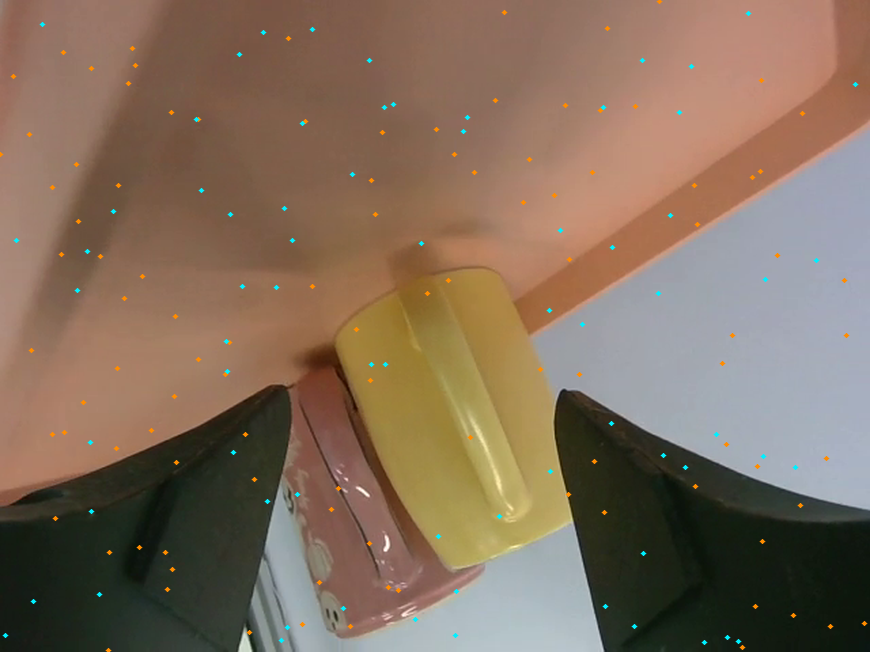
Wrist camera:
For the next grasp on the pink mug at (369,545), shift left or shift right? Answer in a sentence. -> Aligning the TCP with the pink mug at (369,545) requires a shift to the left.
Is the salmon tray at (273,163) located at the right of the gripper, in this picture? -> No.
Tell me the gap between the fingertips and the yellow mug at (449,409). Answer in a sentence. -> Distance from the claw tips to the yellow mug at (449,409) is estimated at 3.2 cm.
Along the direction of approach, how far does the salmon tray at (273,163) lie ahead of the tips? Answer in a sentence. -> Measured along the approach axis, the fingertips are short of the salmon tray at (273,163) by 2.0 cm.
